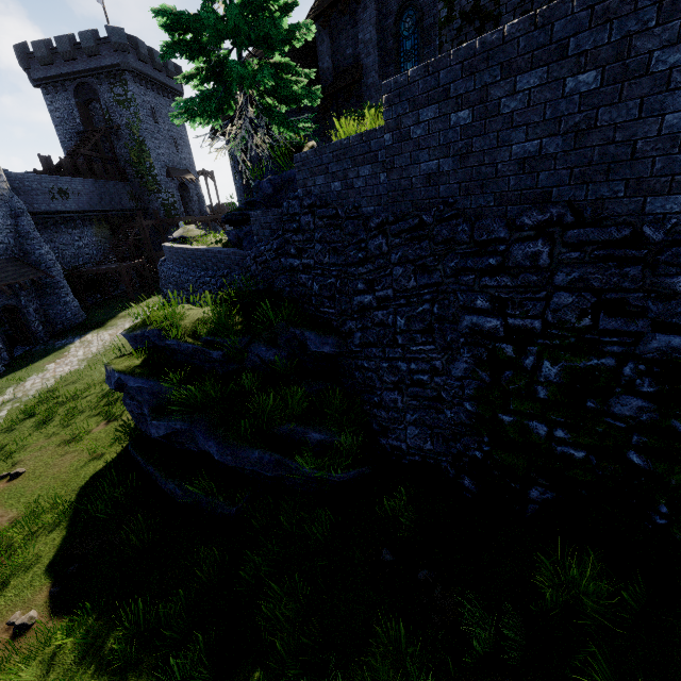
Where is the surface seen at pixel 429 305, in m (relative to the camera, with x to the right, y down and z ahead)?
(1.57, -0.61, 6.00)

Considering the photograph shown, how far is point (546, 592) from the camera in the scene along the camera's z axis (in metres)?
3.93

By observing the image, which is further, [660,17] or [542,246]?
[542,246]

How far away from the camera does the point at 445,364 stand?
591 centimetres

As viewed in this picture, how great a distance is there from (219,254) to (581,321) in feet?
42.6

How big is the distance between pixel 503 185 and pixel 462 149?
0.86 m

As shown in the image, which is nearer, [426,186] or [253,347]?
[426,186]

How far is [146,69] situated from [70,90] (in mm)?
7743

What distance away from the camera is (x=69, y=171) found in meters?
29.2

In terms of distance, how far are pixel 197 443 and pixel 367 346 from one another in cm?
426

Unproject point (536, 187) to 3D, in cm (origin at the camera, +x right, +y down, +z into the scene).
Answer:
(254, -198, 441)

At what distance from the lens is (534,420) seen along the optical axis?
483 centimetres

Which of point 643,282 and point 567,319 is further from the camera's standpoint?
point 567,319

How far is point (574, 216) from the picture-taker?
4.18 meters

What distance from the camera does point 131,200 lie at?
3572 cm

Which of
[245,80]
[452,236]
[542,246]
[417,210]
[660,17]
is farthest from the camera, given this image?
[245,80]

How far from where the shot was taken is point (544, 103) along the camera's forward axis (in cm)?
407

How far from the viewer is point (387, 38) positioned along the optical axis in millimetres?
13422

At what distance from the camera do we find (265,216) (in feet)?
33.1

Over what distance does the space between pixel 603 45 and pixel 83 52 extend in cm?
4714

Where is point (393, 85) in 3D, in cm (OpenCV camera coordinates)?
(86, -414, 553)

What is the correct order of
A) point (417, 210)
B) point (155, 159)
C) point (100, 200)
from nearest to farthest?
point (417, 210) → point (100, 200) → point (155, 159)

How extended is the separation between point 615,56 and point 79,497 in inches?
501
